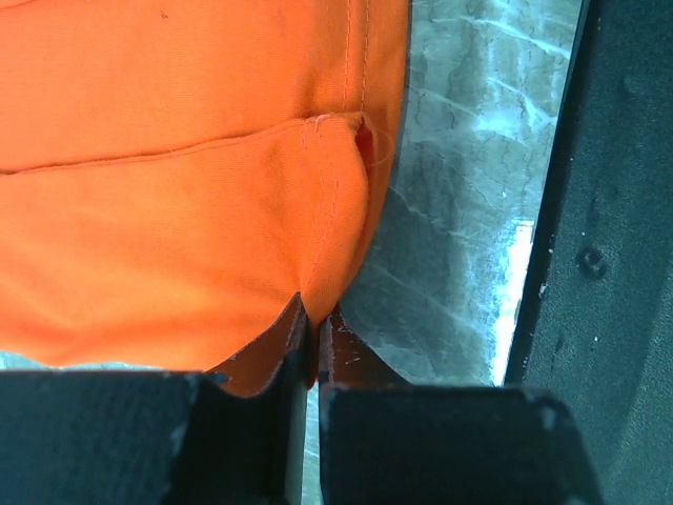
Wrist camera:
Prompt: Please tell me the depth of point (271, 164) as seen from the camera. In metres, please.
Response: That's 0.145m.

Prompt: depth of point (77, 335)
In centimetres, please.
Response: It's about 18.5cm away.

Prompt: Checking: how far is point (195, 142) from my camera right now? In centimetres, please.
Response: About 15.2cm.

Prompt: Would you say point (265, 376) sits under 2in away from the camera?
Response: No.

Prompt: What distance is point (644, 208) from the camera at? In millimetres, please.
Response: Estimated at 120mm.

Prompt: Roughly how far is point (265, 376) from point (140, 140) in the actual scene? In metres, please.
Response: approx 0.123m

